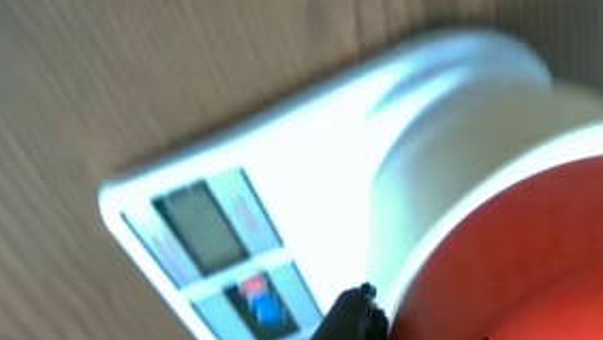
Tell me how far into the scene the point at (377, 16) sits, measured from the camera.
roughly 31.0 cm
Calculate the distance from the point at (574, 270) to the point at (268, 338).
roughly 34.4 cm
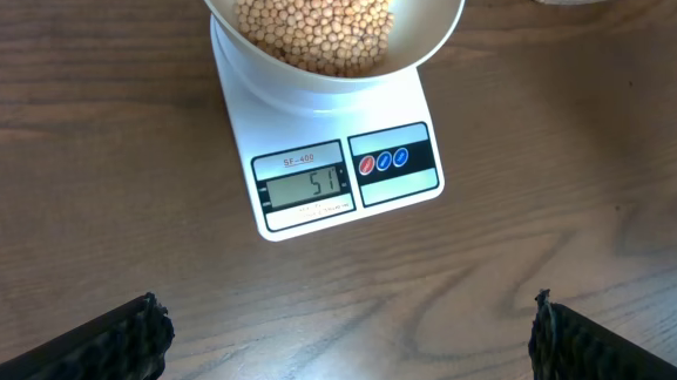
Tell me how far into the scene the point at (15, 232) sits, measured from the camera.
roughly 25.1 cm
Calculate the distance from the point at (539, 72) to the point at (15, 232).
roughly 44.3 cm
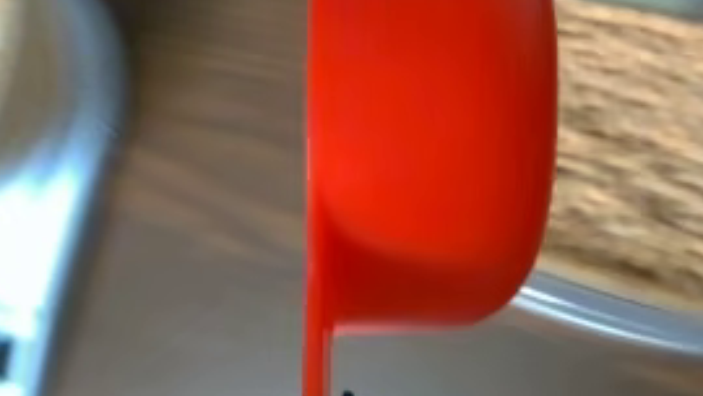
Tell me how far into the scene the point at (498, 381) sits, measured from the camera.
roughly 33.4 cm
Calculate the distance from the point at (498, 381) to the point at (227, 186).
roughly 14.4 cm
